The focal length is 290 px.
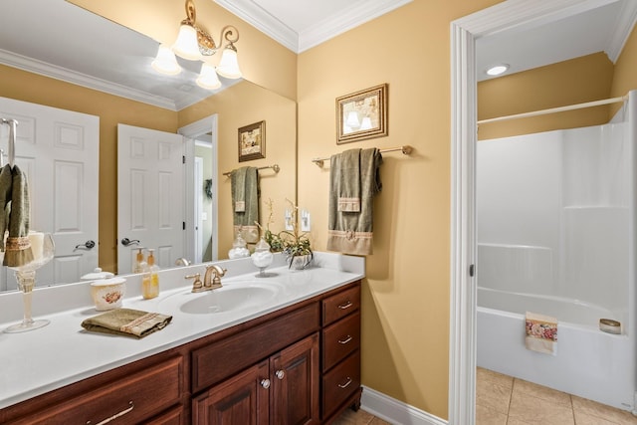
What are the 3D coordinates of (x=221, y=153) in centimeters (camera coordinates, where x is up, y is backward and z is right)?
(36, -175, -59)

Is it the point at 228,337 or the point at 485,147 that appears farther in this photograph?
the point at 485,147

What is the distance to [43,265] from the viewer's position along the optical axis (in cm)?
105

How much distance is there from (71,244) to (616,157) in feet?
11.2

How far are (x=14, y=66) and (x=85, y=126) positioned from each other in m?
0.27

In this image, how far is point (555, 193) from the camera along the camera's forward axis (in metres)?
2.52

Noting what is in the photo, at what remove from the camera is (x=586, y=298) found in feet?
7.73

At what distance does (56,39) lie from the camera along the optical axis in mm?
1143

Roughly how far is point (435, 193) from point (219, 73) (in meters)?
1.40

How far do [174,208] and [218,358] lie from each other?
2.74ft

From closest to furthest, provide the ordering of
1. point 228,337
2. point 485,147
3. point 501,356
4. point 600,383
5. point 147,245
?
point 228,337 < point 147,245 < point 600,383 < point 501,356 < point 485,147

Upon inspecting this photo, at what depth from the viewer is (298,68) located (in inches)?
86.1

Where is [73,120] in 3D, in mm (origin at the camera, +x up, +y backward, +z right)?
(370, -1155, -991)

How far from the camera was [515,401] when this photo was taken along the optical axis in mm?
1832

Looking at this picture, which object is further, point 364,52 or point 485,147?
point 485,147

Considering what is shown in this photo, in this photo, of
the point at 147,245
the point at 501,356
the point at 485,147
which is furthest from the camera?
the point at 485,147

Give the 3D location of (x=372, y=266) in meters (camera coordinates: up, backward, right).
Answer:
(-0.33, -1.78, 0.34)

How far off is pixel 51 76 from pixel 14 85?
0.40ft

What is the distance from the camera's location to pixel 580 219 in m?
2.38

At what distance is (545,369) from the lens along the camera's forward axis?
77.4 inches

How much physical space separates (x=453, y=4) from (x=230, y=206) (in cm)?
168

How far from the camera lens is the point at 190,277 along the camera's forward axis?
1.45 metres

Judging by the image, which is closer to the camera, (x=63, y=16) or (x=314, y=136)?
(x=63, y=16)
